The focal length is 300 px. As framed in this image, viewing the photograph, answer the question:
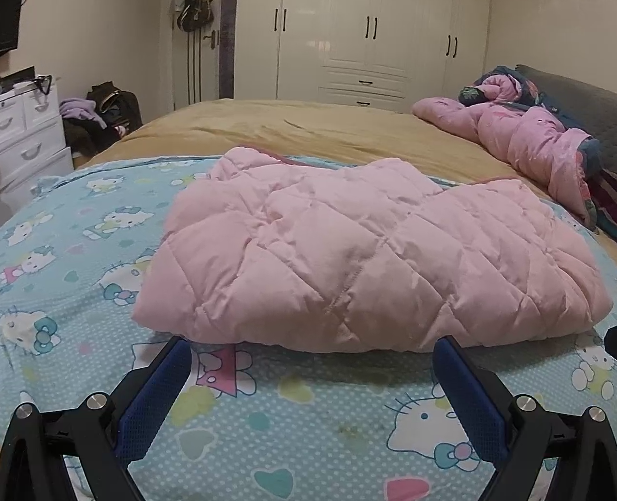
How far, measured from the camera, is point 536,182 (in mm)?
798

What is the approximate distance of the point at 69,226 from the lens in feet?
1.229

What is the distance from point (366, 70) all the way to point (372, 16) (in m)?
0.510

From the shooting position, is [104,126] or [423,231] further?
[104,126]

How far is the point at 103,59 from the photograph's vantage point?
4.852 feet

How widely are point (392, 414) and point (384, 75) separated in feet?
8.563

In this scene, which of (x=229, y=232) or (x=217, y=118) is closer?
(x=229, y=232)

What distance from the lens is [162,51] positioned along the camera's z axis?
2.273 meters

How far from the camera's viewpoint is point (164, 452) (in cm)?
15.3

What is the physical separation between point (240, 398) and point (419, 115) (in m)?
1.722

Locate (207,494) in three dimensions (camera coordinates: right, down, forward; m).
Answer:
(-0.067, 0.158, 0.135)

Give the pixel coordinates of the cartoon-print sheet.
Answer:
(69, 299)

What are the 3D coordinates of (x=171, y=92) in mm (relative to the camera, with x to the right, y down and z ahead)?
(-1433, -1655, 2547)

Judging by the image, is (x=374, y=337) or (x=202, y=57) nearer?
(x=374, y=337)

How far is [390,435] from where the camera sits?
7.16 inches

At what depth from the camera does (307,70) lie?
215.9 centimetres

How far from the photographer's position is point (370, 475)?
0.156 metres

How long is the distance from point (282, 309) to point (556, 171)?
35.77 inches
